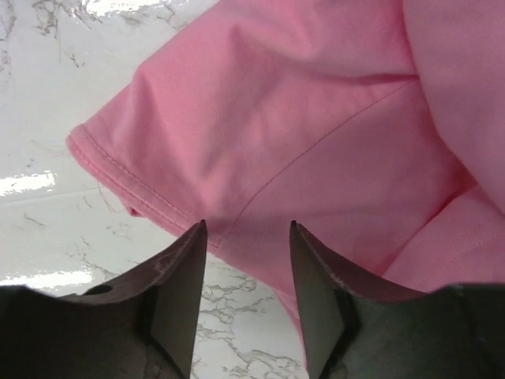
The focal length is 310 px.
Left or right: which way must the jaws travel to line up with the pink t-shirt located at column 316, row 119? Answer in a sentence.
=> Relative to my fingers, the pink t-shirt located at column 316, row 119 is on my right.
Ignoring left-right and up-down, how far ahead of the fingers along the tool axis is the pink t-shirt located at column 316, row 119? Answer in a sentence.
=> The fingertips would draw level with the pink t-shirt located at column 316, row 119 after a forward move of 1.4 inches.
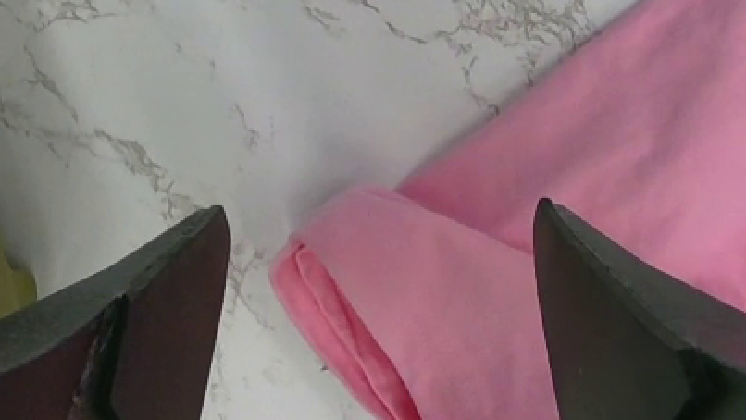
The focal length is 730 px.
Left or right: which way must the jaws travel to line up with the pink t-shirt located at column 745, row 95? Answer in a sentence.
=> Relative to my fingers, the pink t-shirt located at column 745, row 95 is on my right.
Ignoring left-right and up-down, how far ahead of the fingers along the tool axis is the pink t-shirt located at column 745, row 95? Answer in a sentence.
=> The fingertips would draw level with the pink t-shirt located at column 745, row 95 after a forward move of 3.6 inches.
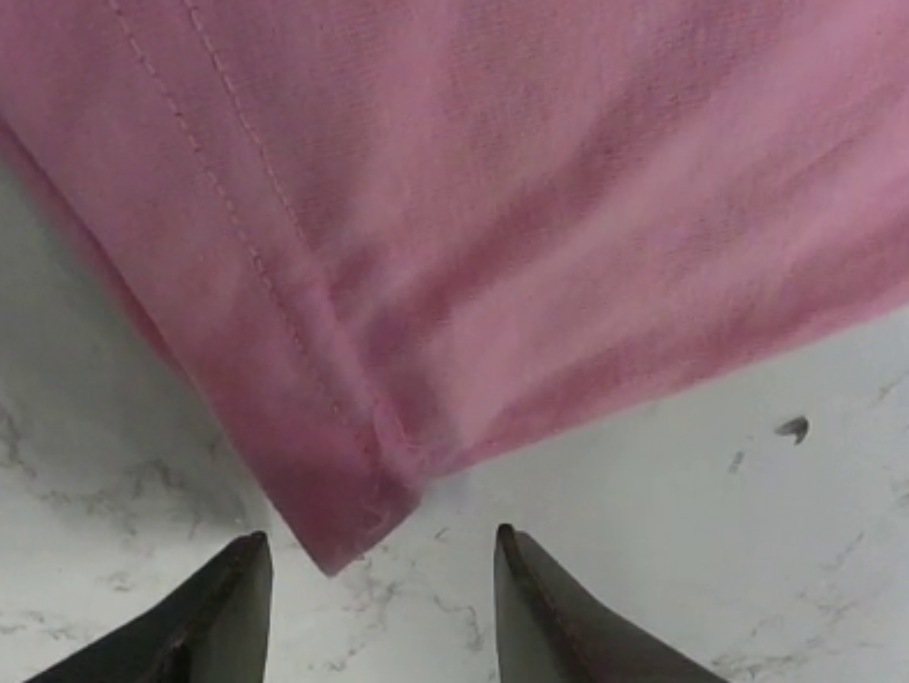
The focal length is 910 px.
Left or right: which way must the jaws travel to line up with the pink shirt located at column 605, row 155? Answer in a sentence.
=> Relative to my fingers, the pink shirt located at column 605, row 155 is on my right.
Ignoring left-right and up-down, how far ahead of the fingers along the tool axis is the pink shirt located at column 605, row 155? Answer in a sentence.
=> The fingertips would draw level with the pink shirt located at column 605, row 155 after a forward move of 0.5 inches.
